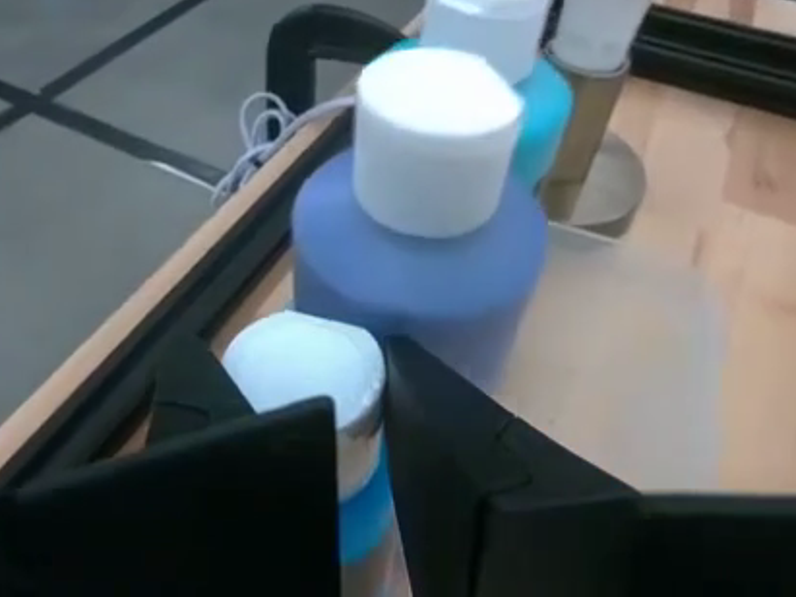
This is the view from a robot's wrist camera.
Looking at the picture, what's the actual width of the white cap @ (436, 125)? Around 2.5 centimetres.
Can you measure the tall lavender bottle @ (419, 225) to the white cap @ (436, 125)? Around 1.9 centimetres.
